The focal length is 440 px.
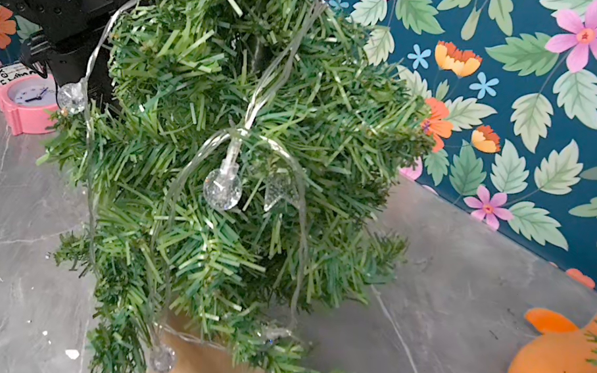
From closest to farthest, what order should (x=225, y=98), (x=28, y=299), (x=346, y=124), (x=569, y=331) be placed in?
1. (x=225, y=98)
2. (x=346, y=124)
3. (x=28, y=299)
4. (x=569, y=331)

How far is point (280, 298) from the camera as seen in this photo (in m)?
0.26

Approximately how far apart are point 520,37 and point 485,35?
39mm

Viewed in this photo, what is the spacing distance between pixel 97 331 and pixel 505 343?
458 millimetres

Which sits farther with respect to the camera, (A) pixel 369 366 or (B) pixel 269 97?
(A) pixel 369 366

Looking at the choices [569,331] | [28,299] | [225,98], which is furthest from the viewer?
[569,331]

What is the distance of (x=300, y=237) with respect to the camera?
0.23 metres

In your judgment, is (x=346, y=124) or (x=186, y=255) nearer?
(x=186, y=255)

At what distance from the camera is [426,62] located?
2.190ft

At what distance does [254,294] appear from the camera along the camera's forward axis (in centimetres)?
24.7

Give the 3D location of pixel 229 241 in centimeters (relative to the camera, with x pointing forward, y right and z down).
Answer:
(20.3, -3.3, 2.3)

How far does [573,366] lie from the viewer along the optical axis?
446 millimetres

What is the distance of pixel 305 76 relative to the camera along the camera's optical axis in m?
0.22

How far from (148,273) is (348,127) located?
12.0 centimetres

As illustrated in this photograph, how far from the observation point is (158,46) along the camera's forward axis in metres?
0.19

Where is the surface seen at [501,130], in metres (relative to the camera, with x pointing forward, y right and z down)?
(0.644, 0.261, -0.071)

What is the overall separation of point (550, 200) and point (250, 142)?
1.858 feet

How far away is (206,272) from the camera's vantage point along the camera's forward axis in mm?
199

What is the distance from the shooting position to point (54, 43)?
1.065 ft

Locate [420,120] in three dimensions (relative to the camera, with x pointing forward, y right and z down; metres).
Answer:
(0.235, 0.058, -0.032)

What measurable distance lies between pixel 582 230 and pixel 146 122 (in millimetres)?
610

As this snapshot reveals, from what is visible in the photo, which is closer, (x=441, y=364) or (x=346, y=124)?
(x=346, y=124)

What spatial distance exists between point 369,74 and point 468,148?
487mm
